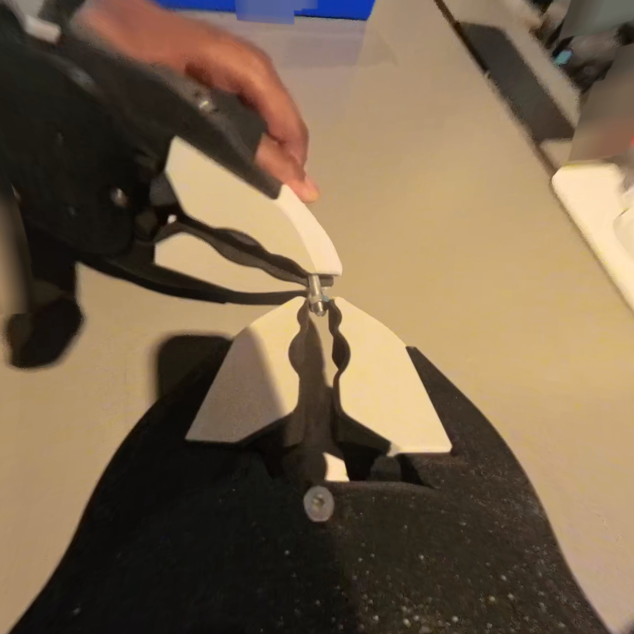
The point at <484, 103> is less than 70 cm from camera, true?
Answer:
yep
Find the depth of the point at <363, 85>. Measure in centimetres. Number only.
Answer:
30.0
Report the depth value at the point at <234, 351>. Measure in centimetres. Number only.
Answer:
8.9
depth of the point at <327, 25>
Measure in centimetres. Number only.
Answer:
32.6
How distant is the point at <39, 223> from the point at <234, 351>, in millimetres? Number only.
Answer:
109
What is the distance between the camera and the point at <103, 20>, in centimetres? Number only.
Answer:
9.4
